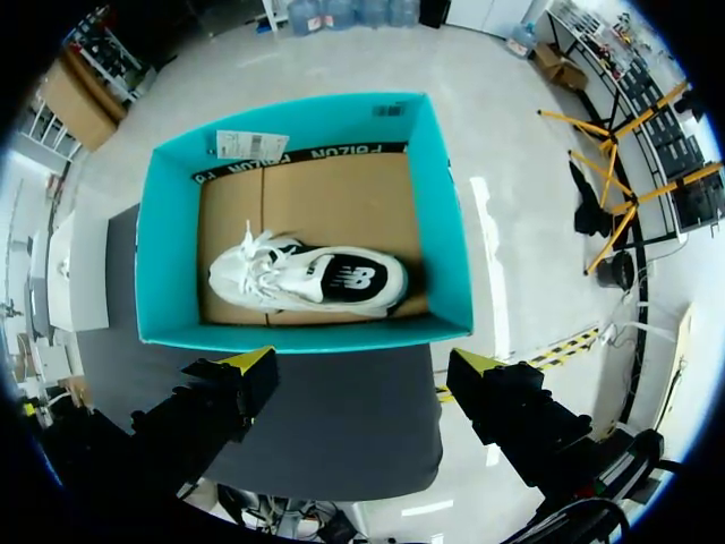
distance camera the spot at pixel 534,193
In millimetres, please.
1196

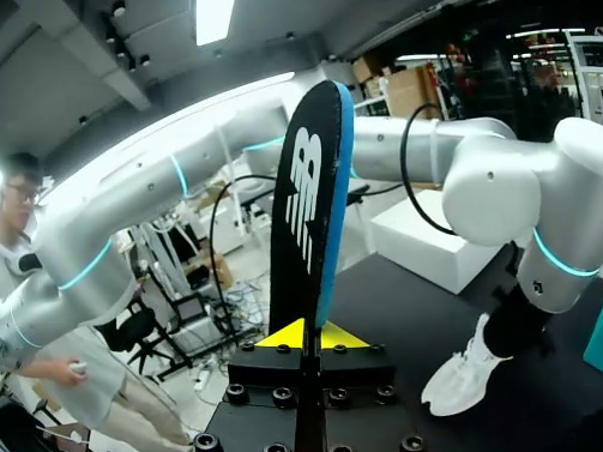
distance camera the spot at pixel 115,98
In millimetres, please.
3254

